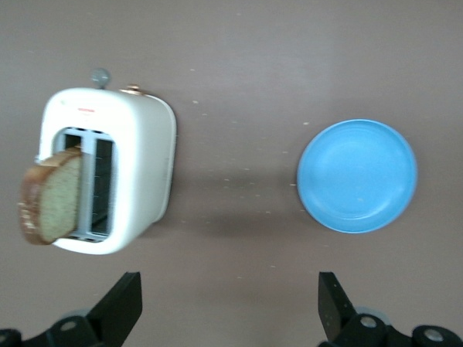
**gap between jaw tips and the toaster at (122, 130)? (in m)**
0.279 m

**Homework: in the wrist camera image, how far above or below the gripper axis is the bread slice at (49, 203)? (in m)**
Up: 0.003 m

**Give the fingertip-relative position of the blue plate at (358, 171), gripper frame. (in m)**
Right: 0.200 m, up: 0.020 m, forward: 0.364 m

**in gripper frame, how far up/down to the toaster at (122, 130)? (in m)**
Up: 0.087 m

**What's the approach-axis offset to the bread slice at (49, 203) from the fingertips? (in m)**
0.173 m

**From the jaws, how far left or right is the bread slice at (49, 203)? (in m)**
Left: 0.218 m

